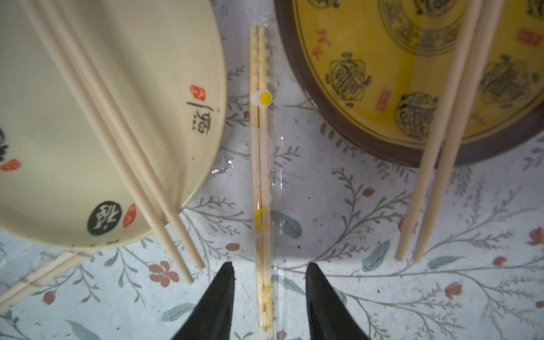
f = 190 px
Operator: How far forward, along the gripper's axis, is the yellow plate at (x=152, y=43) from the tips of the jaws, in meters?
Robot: 0.044 metres
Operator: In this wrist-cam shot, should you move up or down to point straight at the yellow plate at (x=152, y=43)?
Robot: up
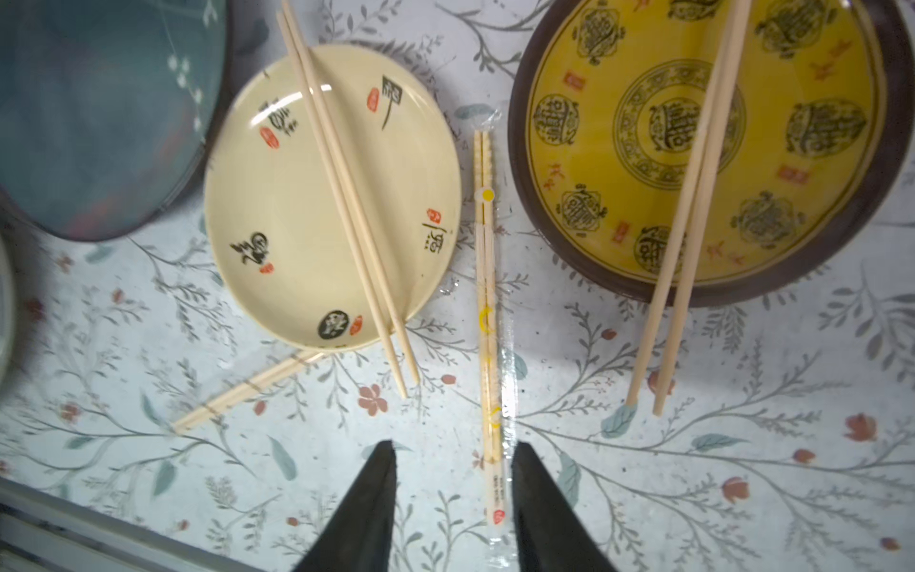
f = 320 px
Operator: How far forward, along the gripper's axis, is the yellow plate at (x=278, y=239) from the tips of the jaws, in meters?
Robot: 0.119 metres
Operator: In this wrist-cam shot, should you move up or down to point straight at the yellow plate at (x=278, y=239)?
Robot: up
